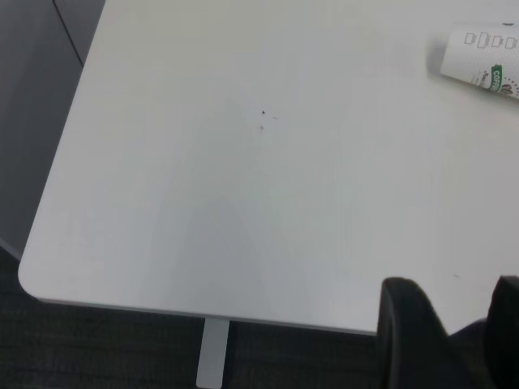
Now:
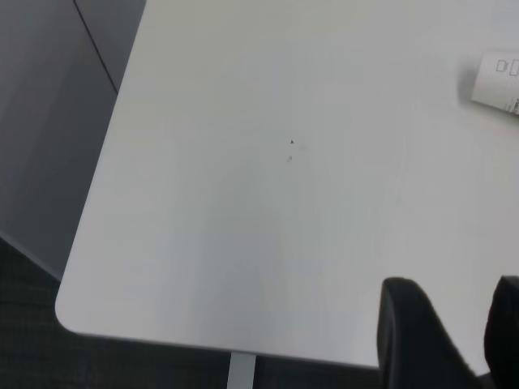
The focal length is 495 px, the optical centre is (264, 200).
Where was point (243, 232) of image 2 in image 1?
[215, 201]
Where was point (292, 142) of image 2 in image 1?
[263, 112]
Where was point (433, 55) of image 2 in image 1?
[403, 30]
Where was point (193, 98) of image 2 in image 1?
[164, 68]
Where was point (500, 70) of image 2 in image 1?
[468, 42]
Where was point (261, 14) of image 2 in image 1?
out of view
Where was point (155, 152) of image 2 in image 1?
[125, 121]
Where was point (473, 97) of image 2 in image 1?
[441, 70]
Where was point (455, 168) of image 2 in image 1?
[424, 139]
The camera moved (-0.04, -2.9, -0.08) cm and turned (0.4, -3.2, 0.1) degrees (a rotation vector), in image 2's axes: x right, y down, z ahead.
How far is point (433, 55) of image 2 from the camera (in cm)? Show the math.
In image 1: (403, 30)
Lens distortion: small
Without the rotation = (403, 30) rotated by (-0.4, 3.2, -0.1) degrees = (433, 31)
Parallax in y = 31 - 55 = -24 px
Pixels from centre = 31 - 200 = -169 px
Depth = (focal length × move down - pixels from centre × move ahead) / parallax = (495 × (-2.9) - (-169) × (-0.08)) / (-24) = (-1435.5 - 13.52) / (-24) = -1449.02 / (-24) = 60.4 cm
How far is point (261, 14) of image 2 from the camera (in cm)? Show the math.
In image 1: out of view, so can't triangulate
Depth by eye ≈ 65.4 cm
